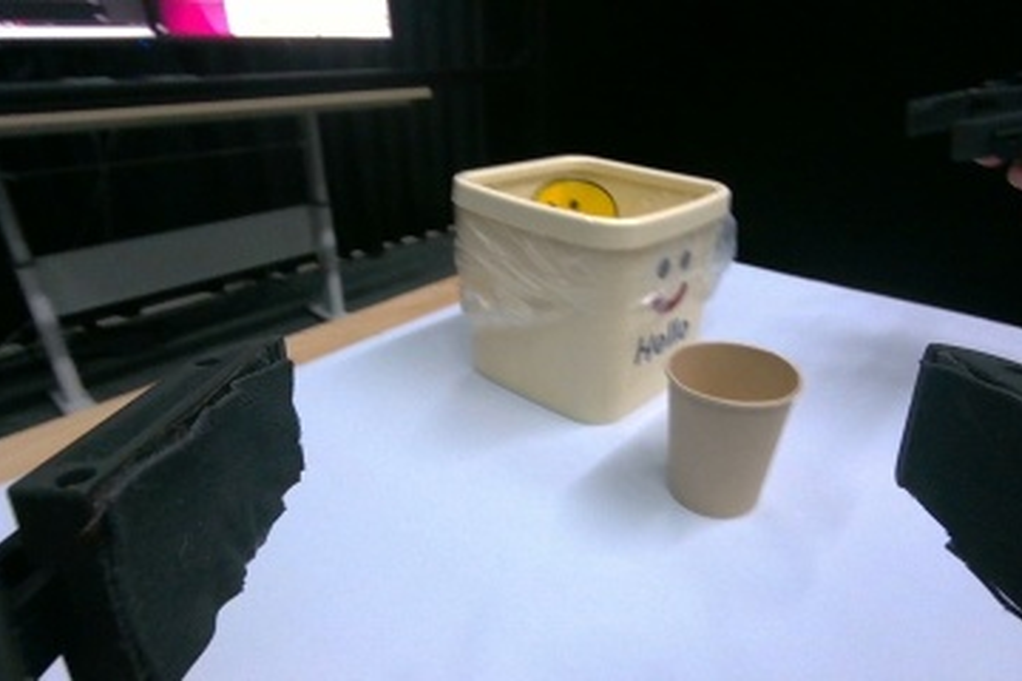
- distance from camera to the cup?
- 14.7 in
- How long would the cup be if I held it up to a ruler?
- 3.9 in
- Is the cream square bin more than 5 in in width? Write 1 for yes and 0 for no.
- 1
- The cup: how wide?
- 2.2 in
- Tell me which of the cream square bin and the yellow smiley sticker sits nearer to the lens.
- the cream square bin
